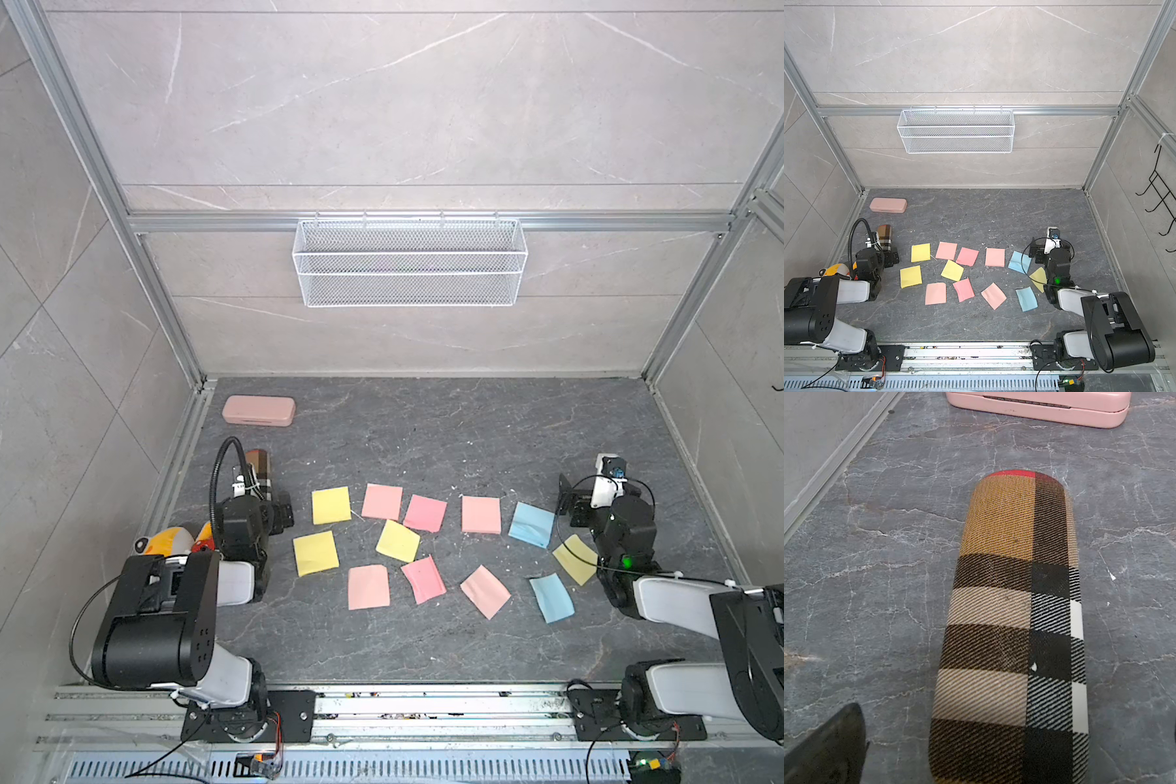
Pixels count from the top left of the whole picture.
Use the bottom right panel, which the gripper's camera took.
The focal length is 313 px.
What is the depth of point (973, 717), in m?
0.109
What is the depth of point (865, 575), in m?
0.189
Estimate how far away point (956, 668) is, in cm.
11.8
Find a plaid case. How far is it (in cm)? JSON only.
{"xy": [1010, 649], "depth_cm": 12.1}
